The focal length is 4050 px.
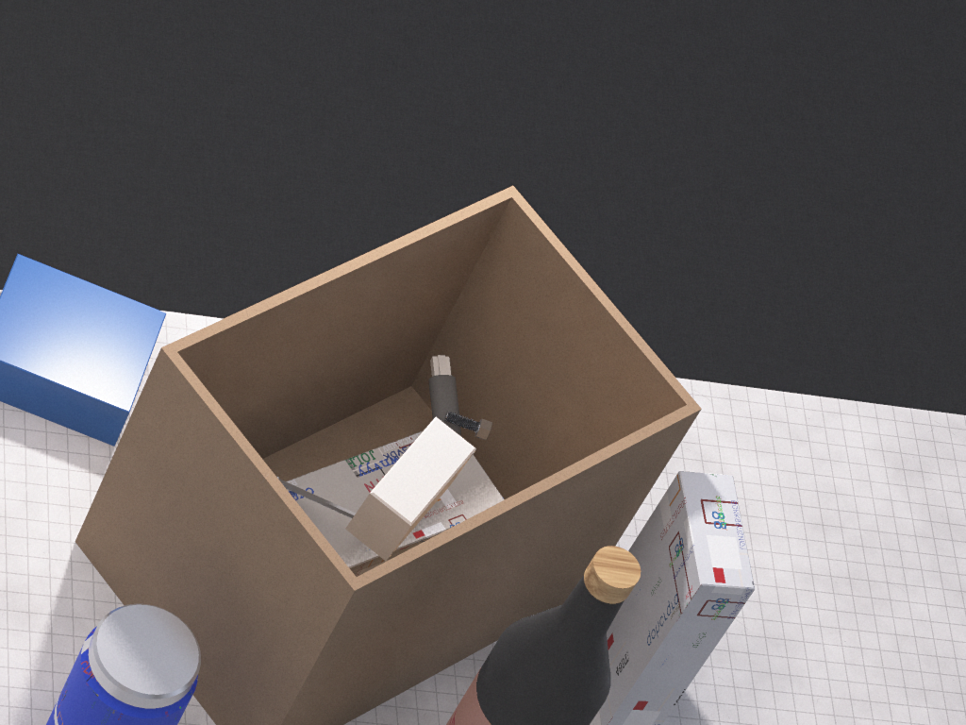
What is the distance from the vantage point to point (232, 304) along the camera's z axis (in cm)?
368.8

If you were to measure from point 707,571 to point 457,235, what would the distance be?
11.02 inches

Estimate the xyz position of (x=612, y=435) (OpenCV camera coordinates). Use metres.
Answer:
(0.086, 0.048, 2.680)

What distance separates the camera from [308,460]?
108.73 inches

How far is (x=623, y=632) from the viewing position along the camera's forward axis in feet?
8.832

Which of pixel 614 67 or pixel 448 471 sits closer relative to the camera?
pixel 448 471

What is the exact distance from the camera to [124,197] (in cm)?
372.1

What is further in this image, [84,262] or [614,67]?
[614,67]

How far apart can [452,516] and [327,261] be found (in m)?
1.092

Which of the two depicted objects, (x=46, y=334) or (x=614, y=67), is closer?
(x=46, y=334)

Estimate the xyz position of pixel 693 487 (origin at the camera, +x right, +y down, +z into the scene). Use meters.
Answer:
(0.136, 0.081, 2.619)

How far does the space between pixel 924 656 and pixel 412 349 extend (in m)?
0.423

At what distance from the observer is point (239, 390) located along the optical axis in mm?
2620

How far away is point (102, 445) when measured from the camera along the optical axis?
2.717 m

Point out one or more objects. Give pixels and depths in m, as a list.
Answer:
- bolt [470, 424]: 2.711 m
- box [73, 349]: 2.703 m

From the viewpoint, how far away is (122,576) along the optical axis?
2634mm

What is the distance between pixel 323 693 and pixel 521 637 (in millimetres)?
159

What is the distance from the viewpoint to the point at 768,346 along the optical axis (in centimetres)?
387.1
